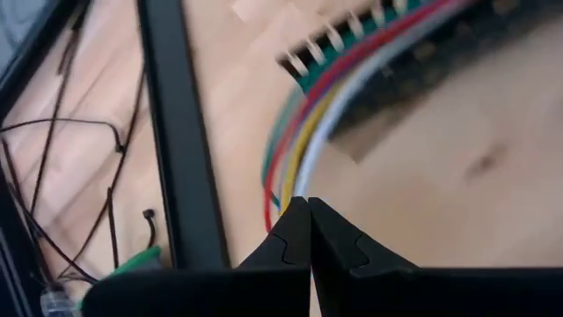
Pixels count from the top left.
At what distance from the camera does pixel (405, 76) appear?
around 190 mm
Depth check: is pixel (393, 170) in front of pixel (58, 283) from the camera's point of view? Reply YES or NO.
YES
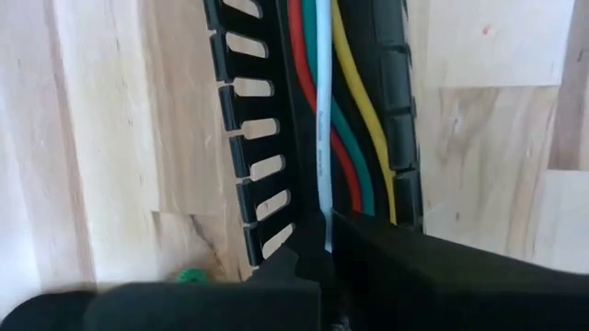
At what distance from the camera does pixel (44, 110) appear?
around 152 mm
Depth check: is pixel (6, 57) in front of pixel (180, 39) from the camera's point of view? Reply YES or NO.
NO
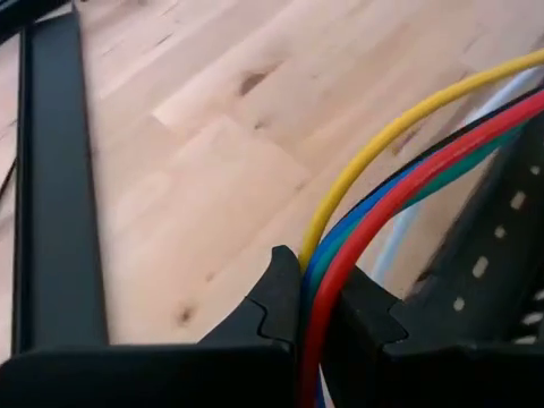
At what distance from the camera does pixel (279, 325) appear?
around 64 mm
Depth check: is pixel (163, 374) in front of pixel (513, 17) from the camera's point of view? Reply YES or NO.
YES
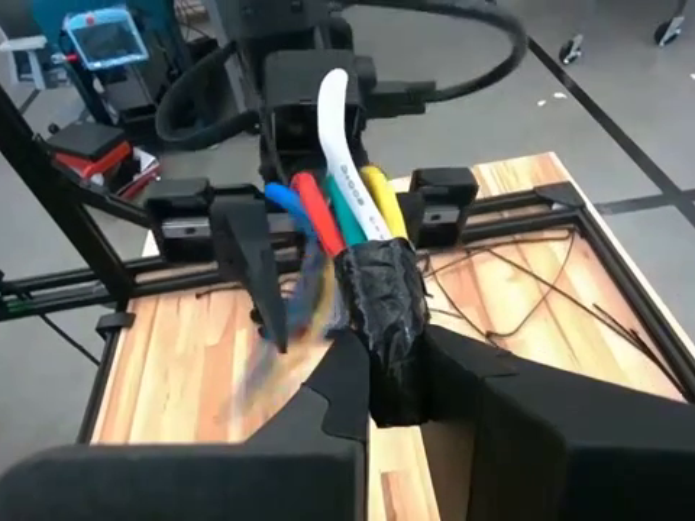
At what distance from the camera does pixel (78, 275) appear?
around 780 mm
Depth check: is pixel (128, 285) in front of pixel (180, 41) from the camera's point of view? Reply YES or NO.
YES
